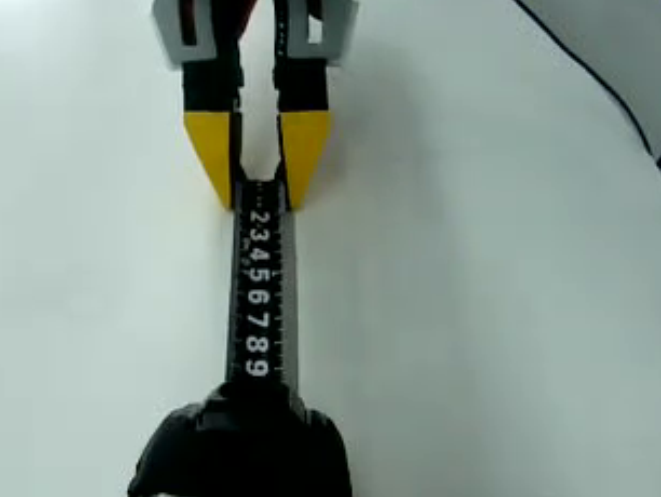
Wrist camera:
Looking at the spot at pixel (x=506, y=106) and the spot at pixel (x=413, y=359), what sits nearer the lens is the spot at pixel (x=413, y=359).
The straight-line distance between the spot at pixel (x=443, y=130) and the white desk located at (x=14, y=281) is 9.8 in.
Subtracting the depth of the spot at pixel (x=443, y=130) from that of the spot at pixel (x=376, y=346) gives -3.6 in.
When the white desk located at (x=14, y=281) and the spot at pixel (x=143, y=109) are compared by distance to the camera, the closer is the white desk located at (x=14, y=281).
